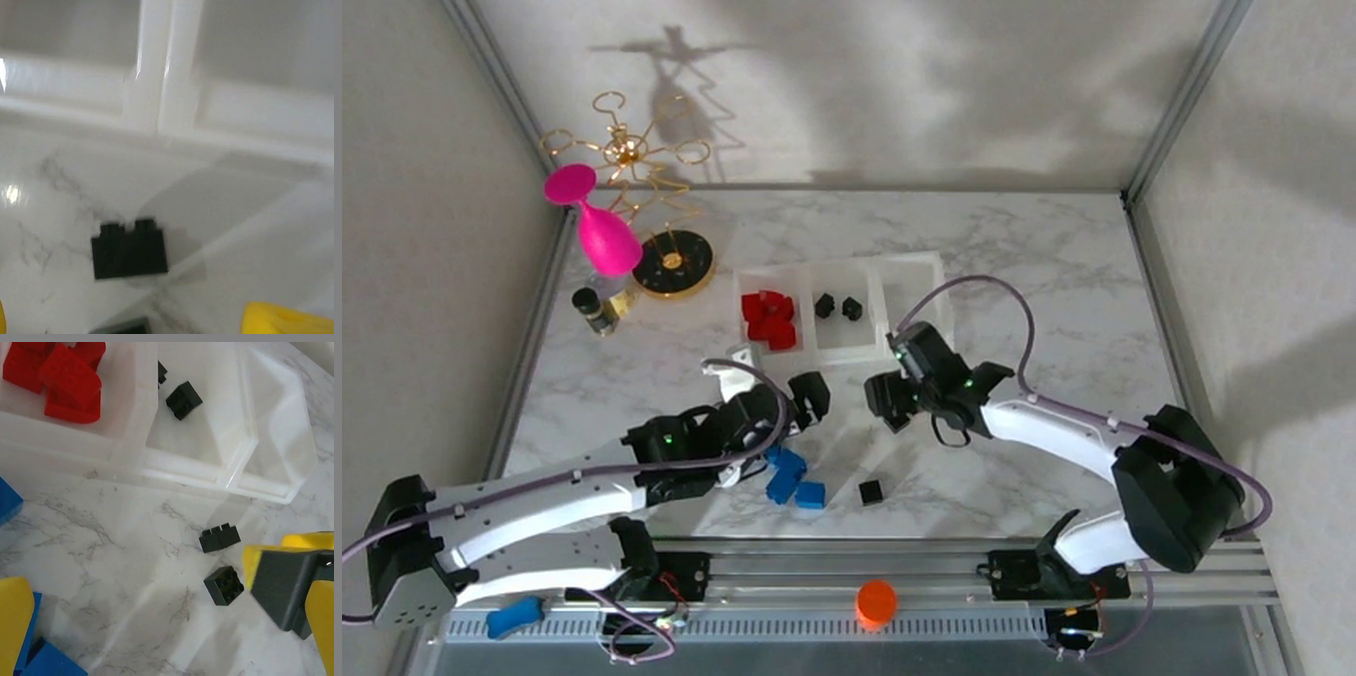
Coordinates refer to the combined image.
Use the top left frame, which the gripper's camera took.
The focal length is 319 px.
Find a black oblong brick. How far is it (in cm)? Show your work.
Pixel: (129, 251)
Edge pixels: (92, 253), (164, 245)
Apparent span = √((164 − 92)² + (253 − 245)²) = 72 px
True span ≈ 3.1 cm
Distance = focal length × true span ÷ apparent span = 319 × 3.1 ÷ 72 = 13.7 cm
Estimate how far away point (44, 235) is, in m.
0.174
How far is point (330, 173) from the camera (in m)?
0.155
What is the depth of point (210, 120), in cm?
13.1
